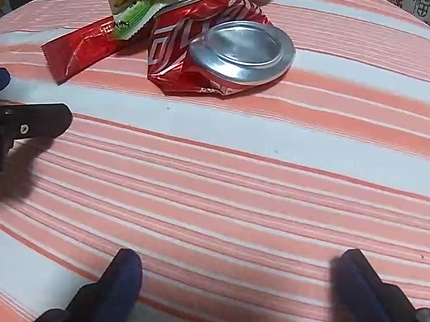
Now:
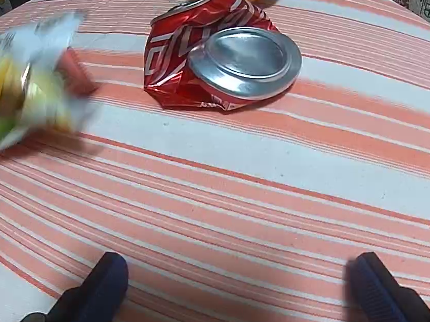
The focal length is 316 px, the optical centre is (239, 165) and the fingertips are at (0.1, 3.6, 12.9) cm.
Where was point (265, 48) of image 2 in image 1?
[260, 39]
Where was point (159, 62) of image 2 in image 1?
[162, 52]
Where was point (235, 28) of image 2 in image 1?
[233, 22]
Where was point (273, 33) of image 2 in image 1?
[268, 26]
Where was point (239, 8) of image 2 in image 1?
[236, 4]
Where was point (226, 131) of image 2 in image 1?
[224, 114]
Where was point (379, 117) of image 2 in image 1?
[369, 102]
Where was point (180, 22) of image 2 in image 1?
[182, 15]
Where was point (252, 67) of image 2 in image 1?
[248, 55]
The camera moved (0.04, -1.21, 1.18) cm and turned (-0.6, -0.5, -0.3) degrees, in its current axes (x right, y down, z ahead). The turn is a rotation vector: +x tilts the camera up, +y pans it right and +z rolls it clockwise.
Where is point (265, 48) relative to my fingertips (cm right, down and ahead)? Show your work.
Same point in image 1: (260, 39)
Lens distortion: too large to triangulate
Estimated depth ≈ 17.1 cm
Right of the camera ≈ 1.5 cm
Down from the camera ≈ -6.7 cm
From the fingertips = (right, down, depth) - fingertips = (1.5, -6.7, 17.1) - (0.1, 3.6, 12.9) = (1.4, -10.3, 4.2) cm
Between the fingers? no
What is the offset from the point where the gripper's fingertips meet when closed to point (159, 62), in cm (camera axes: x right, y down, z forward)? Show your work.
Same point in image 1: (162, 52)
Lens distortion: too large to triangulate
Estimated depth ≈ 16.6 cm
Right of the camera ≈ -4.5 cm
Down from the camera ≈ -5.8 cm
From the fingertips = (right, down, depth) - fingertips = (-4.5, -5.8, 16.6) - (0.1, 3.6, 12.9) = (-4.6, -9.4, 3.7) cm
Between the fingers? no
